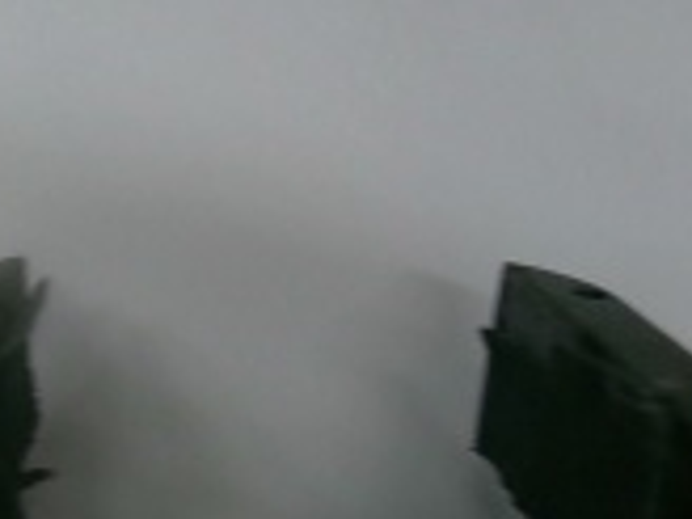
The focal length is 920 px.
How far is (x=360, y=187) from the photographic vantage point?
149mm

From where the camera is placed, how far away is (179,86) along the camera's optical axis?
0.494 feet

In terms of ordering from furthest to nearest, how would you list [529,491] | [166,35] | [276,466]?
[166,35]
[276,466]
[529,491]

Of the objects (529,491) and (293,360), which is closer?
(529,491)

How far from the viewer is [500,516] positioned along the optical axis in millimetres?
128

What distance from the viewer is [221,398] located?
0.133 meters

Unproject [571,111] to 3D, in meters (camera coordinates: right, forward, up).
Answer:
(0.036, 0.162, 0.024)

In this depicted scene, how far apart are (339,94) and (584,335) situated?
7.8 cm

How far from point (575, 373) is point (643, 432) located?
1.1 cm

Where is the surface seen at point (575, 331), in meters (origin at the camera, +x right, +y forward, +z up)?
(0.021, 0.090, -0.007)

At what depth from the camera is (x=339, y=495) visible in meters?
0.131

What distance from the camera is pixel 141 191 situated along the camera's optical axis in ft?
0.466

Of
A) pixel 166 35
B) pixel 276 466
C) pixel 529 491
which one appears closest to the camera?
pixel 529 491

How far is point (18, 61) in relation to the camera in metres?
0.147

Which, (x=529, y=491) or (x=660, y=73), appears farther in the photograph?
(x=660, y=73)

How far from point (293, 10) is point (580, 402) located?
96mm

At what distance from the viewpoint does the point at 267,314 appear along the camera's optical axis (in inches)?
5.45

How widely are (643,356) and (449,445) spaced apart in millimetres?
54

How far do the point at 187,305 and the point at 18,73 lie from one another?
0.162 ft

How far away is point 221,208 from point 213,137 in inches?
0.50

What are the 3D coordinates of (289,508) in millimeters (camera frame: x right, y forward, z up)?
(-8, 129, -35)

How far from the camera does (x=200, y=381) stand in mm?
133
